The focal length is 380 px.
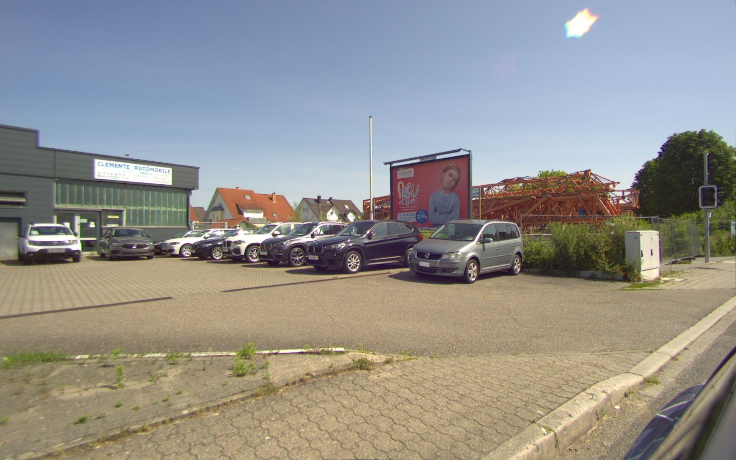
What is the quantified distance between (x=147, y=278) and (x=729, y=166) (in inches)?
2593

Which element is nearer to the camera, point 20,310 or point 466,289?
point 20,310

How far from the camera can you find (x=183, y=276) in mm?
10393

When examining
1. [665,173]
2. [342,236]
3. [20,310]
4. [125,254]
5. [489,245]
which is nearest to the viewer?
[20,310]

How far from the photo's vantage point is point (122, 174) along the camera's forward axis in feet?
70.9

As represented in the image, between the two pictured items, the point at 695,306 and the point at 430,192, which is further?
the point at 430,192

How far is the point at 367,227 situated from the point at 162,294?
20.5 feet

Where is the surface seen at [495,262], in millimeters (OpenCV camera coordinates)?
(3722, 996, 10681)

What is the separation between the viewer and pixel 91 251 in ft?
67.7

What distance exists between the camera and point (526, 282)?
9.92 metres

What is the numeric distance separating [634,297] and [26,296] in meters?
12.5

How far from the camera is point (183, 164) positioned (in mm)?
24195

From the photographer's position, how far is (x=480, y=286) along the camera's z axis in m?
9.31

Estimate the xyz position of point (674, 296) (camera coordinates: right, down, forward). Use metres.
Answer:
(6.57, 1.45, 8.02)

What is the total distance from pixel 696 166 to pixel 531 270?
54.6m

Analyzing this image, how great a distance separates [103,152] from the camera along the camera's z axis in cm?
2103

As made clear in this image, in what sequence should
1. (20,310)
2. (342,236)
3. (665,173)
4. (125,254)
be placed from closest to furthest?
(20,310) → (342,236) → (125,254) → (665,173)

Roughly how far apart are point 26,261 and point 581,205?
22.3 m

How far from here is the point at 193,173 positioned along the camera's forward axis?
24718 mm

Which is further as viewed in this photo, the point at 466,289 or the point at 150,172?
the point at 150,172

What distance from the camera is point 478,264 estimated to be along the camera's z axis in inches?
395

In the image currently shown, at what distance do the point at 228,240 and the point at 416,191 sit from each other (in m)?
7.91

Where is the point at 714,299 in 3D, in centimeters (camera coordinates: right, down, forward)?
(705, 143, 763)
